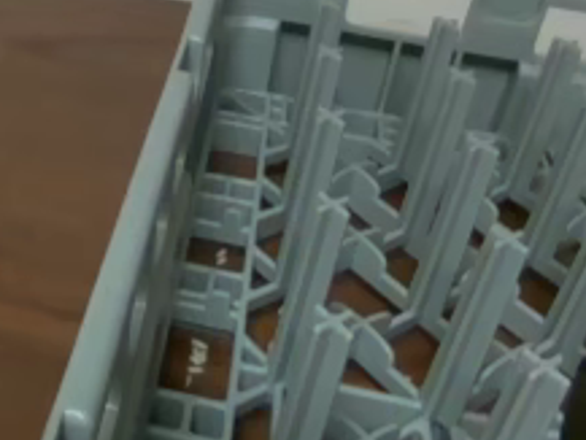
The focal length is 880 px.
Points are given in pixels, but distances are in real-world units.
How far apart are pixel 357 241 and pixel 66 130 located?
0.166m

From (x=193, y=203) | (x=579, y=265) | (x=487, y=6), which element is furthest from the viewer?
(x=487, y=6)

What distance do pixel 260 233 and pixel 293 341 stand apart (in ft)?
0.301

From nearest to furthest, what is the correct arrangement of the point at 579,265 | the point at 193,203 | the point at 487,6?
1. the point at 579,265
2. the point at 193,203
3. the point at 487,6

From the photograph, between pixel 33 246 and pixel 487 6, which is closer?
pixel 33 246

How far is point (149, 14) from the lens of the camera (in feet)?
1.886

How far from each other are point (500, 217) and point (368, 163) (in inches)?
2.64

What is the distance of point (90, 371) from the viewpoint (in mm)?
190

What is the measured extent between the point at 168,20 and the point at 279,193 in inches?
8.72

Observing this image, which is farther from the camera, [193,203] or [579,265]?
[193,203]

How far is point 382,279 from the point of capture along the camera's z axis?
1.228ft

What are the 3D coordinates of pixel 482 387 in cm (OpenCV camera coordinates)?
(6.3, 5.7, 33.3)

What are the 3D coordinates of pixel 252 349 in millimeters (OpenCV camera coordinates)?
(-16, 46, 326)

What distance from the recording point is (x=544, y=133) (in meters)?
0.459

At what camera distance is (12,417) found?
0.976ft

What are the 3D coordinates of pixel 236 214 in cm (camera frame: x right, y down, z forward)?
(-2.5, -0.3, 38.0)

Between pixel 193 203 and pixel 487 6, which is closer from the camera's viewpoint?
pixel 193 203

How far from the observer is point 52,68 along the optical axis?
493 mm

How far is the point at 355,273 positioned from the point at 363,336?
5.4cm

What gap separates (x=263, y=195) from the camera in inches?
16.11

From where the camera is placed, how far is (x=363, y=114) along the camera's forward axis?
0.471m

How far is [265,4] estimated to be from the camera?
17.61 inches

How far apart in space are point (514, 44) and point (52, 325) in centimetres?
27.0
